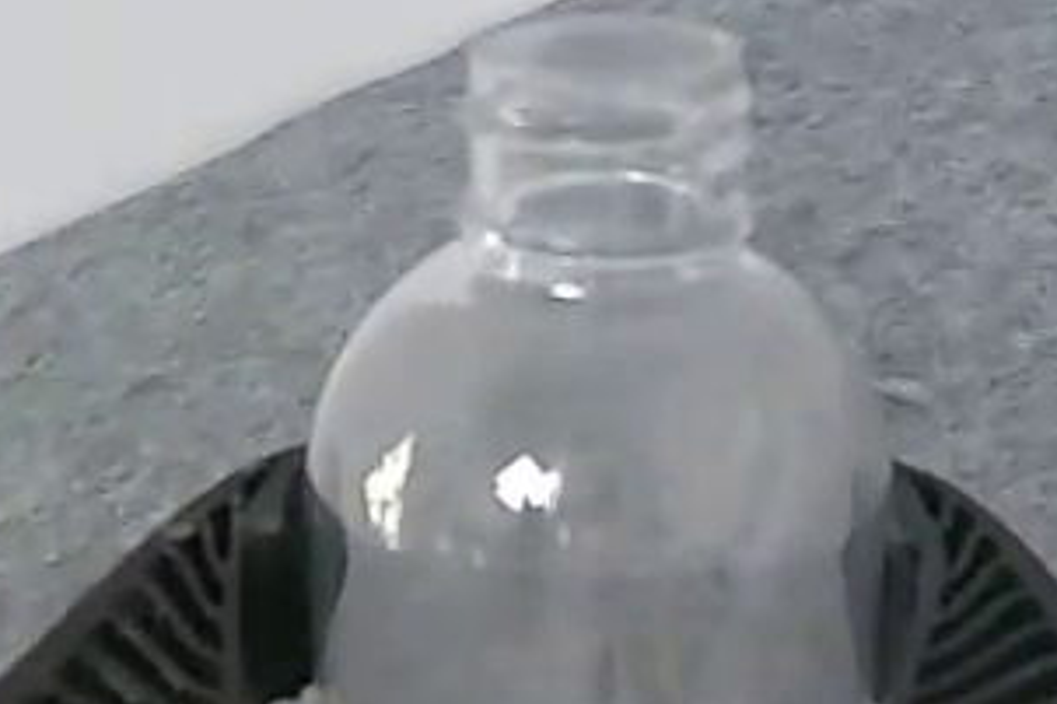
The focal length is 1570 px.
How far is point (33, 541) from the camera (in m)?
0.372
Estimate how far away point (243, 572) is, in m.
0.114
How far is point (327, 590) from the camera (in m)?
0.120
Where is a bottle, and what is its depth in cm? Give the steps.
Location: (596, 464)
Edge pixels: (327, 520), (876, 520)
Size in the image = 876 − 327 = 549 px
True size ≈ 4.2 cm
Depth = focal length × true size ÷ size in the image = 1570 × 4.2 ÷ 549 = 12.0 cm
